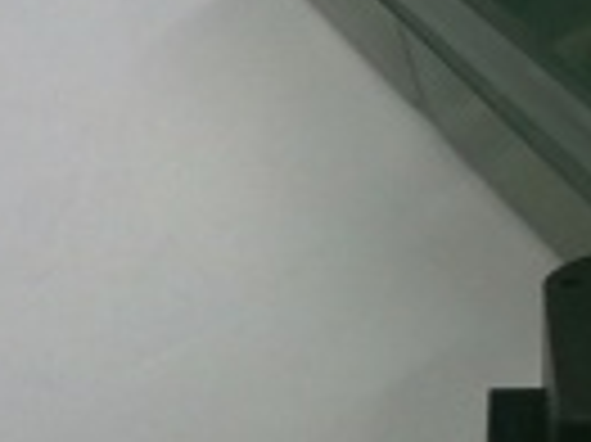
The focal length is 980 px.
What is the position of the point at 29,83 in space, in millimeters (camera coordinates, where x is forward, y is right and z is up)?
(207, -49, 26)

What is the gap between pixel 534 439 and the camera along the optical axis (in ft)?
0.27

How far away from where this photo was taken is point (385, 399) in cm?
14.2

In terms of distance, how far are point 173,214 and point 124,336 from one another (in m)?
0.02

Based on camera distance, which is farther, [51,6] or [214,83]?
[51,6]

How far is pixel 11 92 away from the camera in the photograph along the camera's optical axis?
8.13 inches

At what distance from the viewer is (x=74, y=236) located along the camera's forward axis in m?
0.18

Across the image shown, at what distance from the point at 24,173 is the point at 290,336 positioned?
0.07 m

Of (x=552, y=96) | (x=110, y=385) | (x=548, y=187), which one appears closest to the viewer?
(x=552, y=96)

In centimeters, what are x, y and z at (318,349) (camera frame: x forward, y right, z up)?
(15.1, 0.4, -1.9)

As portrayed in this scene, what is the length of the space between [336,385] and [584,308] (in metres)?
0.07

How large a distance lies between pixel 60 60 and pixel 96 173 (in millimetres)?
33

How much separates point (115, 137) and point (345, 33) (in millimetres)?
46

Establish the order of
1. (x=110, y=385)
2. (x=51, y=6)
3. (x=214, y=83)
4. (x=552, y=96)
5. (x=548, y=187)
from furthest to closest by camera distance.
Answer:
(x=51, y=6) > (x=214, y=83) > (x=110, y=385) > (x=548, y=187) > (x=552, y=96)

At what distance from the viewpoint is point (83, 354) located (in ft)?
0.54

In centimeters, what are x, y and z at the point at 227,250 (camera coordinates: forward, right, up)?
(16.7, -1.0, -0.5)

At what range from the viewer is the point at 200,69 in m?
0.20

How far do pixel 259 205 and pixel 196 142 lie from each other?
0.82 inches

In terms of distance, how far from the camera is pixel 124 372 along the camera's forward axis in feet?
0.52

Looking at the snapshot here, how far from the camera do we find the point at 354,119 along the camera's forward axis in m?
0.18

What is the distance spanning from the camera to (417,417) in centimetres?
13.9

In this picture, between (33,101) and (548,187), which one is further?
(33,101)

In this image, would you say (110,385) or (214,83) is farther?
(214,83)
